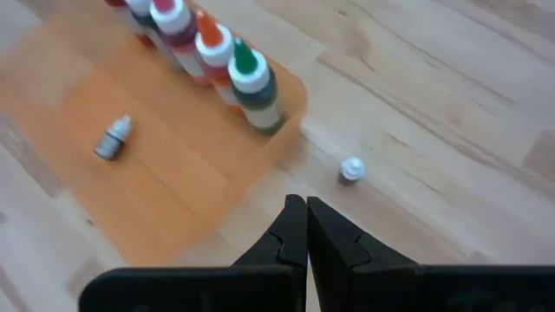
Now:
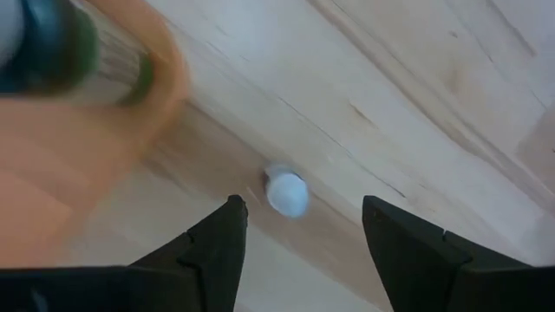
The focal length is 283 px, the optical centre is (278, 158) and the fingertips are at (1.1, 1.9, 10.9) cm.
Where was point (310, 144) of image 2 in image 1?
[367, 157]
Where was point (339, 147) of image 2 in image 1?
[386, 159]
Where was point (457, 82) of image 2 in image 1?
[459, 121]
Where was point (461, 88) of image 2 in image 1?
[464, 124]
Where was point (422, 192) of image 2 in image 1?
[451, 190]
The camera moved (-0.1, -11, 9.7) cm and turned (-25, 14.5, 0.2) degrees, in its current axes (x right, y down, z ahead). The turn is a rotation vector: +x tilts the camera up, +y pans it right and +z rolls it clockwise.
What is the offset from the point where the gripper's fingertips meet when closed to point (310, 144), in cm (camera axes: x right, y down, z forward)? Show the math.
Same point in image 1: (367, 157)
Lens distortion: small
With the camera's turn undone = (367, 157) rotated by (25, -14.5, -0.2) degrees = (296, 27)
Disparity in y = 27 - 144 = -117 px
Pixels from centre = 27 - 158 = -131 px
Depth = (focal length * move down - pixels from centre * move ahead) / disparity = (283 * (-11) - (-131) * 9.7) / (-117) = (-3113 - (-1270.7)) / (-117) = -1842.3 / (-117) = 15.7 cm
Right of the camera = (x - centre x) * depth / focal length = (310 - 278) * 15.7 / 283 = 1.8 cm
Down from the camera = (y - centre y) * depth / focal length = (144 - 158) * 15.7 / 283 = -0.8 cm
From the fingertips = (right, down, depth) - fingertips = (1.8, -0.8, 15.7) - (1.1, 1.9, 10.9) = (0.7, -2.7, 4.8) cm
Would closing now pinch that exact spot? no
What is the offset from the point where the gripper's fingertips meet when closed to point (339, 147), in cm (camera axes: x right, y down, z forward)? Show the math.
Same point in image 1: (386, 159)
Lens distortion: small
With the camera's turn undone = (386, 159) rotated by (25, -14.5, -0.2) degrees = (315, 31)
Disparity in y = 31 - 147 = -116 px
Pixels from centre = 31 - 158 = -127 px
Depth = (focal length * move down - pixels from centre * move ahead) / disparity = (283 * (-11) - (-127) * 9.7) / (-116) = (-3113 - (-1231.9)) / (-116) = -1881.1 / (-116) = 16.2 cm
Right of the camera = (x - centre x) * depth / focal length = (339 - 278) * 16.2 / 283 = 3.5 cm
Down from the camera = (y - centre y) * depth / focal length = (147 - 158) * 16.2 / 283 = -0.6 cm
From the fingertips = (right, down, depth) - fingertips = (3.5, -0.6, 16.2) - (1.1, 1.9, 10.9) = (2.4, -2.5, 5.3) cm
Would closing now pinch that exact spot? no
